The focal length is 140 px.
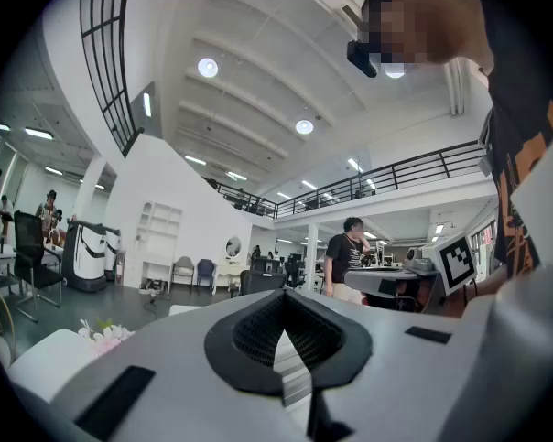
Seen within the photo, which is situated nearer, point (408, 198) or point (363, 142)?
point (408, 198)

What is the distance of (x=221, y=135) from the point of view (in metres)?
4.846

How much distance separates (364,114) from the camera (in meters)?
3.106

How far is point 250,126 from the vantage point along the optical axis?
440.7cm

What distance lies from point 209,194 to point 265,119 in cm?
311.2

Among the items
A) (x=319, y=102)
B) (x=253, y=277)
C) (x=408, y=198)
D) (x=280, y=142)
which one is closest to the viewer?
(x=253, y=277)

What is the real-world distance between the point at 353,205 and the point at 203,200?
3823 mm

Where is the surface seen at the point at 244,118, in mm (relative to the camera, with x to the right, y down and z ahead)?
(-1116, -3536, 4073)

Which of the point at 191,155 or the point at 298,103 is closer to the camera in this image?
the point at 298,103

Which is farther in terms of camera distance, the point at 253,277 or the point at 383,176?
the point at 383,176

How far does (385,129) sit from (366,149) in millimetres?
839

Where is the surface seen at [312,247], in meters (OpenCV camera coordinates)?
(1.122, 0.830, 4.152)

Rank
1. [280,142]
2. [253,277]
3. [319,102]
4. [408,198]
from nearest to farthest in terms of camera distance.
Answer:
1. [253,277]
2. [408,198]
3. [319,102]
4. [280,142]

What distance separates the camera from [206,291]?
285.4 centimetres

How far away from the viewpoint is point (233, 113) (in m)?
3.915

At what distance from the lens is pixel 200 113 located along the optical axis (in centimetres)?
370.9

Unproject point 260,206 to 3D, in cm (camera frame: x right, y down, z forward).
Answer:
(-67.9, -62.1, 578.6)

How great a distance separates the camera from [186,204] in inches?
119.36

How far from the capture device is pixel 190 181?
3.148 meters

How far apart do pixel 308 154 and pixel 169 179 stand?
14.671 ft

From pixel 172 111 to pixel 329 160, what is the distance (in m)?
5.714

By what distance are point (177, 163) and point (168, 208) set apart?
1.177 m

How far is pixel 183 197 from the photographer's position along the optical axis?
9.838ft
